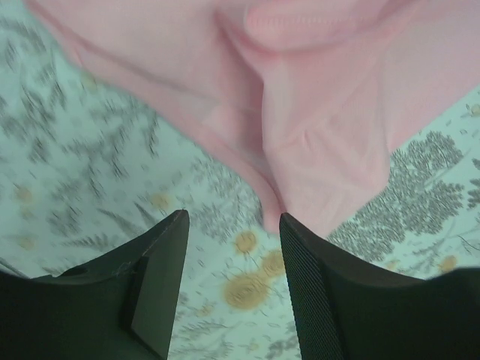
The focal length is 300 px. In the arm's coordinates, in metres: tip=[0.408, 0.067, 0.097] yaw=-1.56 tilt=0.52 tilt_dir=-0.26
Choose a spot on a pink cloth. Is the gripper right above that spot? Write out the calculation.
Pink cloth: pixel (301, 93)
Going straight down, the gripper lands at: (216, 167)
Offset right in the picture: about 0.062 m
Offset up in the picture: about 0.053 m
Picture right, in the arm's axes = (cos(yaw), sin(yaw)) = (cos(-1.56), sin(-1.56)) = (0.011, -1.000)
Picture up, in the arm's axes = (-sin(yaw), cos(yaw)) = (1.000, 0.011)
Move = offset right * picture right + offset up * picture up = 0.062 * (0.011, -1.000) + 0.053 * (1.000, 0.011) = (0.054, -0.061) m
Target = tip + move = (0.408, 0.067) + (0.054, -0.061) = (0.462, 0.006) m
Length of the move = sqrt(0.054^2 + (-0.061)^2) = 0.081 m
Lined up (within 0.02 m)? 0.081 >= 0.02, so no
